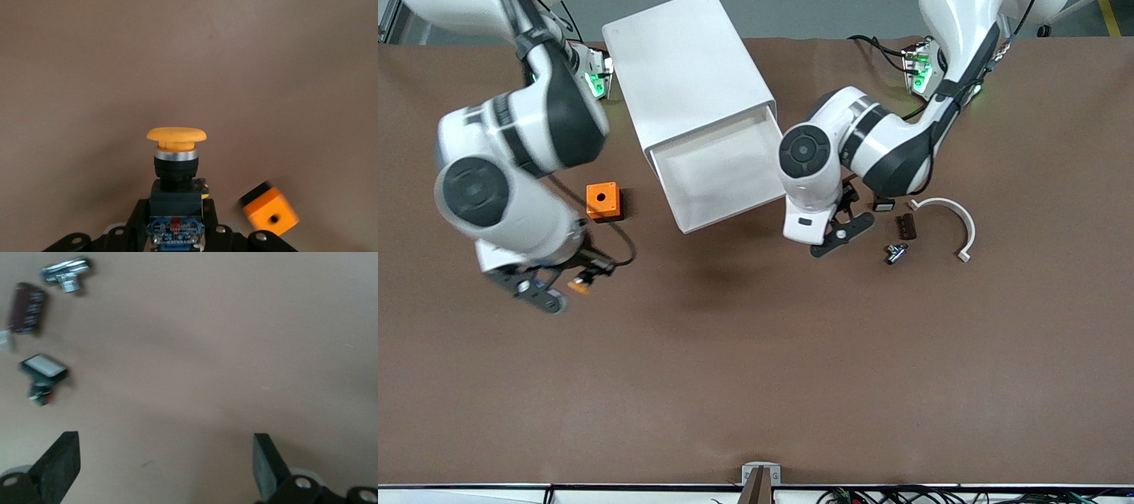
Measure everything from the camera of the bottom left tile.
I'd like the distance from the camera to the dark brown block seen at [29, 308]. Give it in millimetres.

361

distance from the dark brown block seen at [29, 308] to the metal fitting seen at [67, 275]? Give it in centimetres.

6.8

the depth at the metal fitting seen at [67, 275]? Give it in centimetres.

34.3

